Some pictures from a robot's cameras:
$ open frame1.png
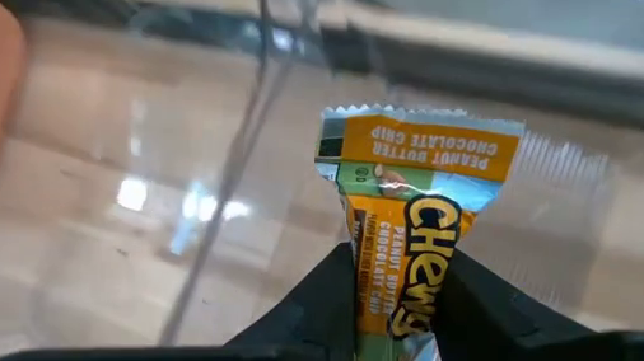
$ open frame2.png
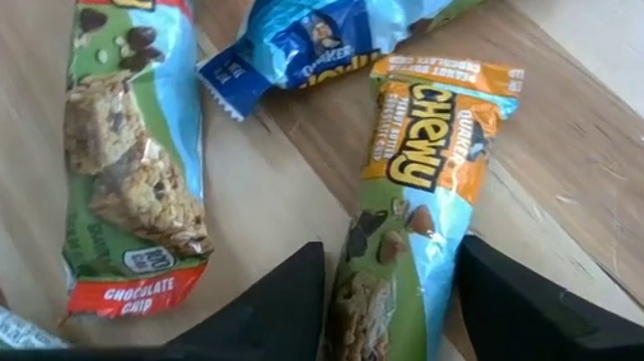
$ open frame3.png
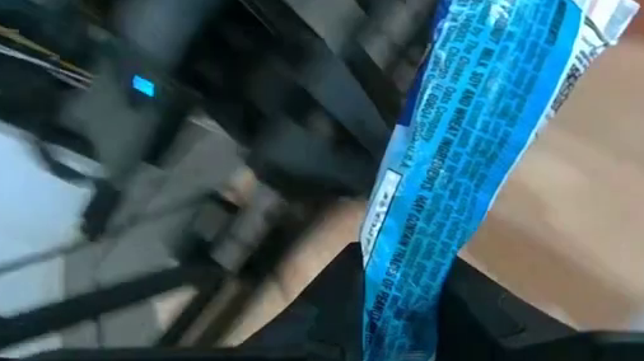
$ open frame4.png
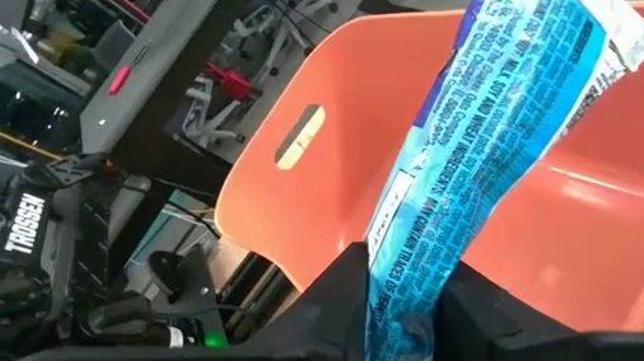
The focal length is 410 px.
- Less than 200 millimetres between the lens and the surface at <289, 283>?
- no
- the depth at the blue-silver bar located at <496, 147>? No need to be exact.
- The distance between the lens and the blue-silver bar located at <496, 147> is 74 millimetres.
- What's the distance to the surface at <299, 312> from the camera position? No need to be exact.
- The surface at <299, 312> is at a depth of 67 millimetres.
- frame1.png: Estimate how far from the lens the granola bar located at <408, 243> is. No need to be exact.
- The granola bar located at <408, 243> sits 85 millimetres from the camera.
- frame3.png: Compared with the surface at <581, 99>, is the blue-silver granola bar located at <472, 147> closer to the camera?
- yes
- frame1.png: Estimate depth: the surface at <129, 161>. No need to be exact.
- Seen from the camera, the surface at <129, 161> lies at a depth of 282 millimetres.
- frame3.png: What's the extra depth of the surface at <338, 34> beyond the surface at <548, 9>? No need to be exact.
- Taking the surface at <548, 9> as the reference, the surface at <338, 34> is farther away by 107 millimetres.
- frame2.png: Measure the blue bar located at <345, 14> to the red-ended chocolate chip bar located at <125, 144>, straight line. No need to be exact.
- Going straight from the blue bar located at <345, 14> to the red-ended chocolate chip bar located at <125, 144> covers 63 millimetres.
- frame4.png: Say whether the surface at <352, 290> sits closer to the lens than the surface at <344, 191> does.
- yes
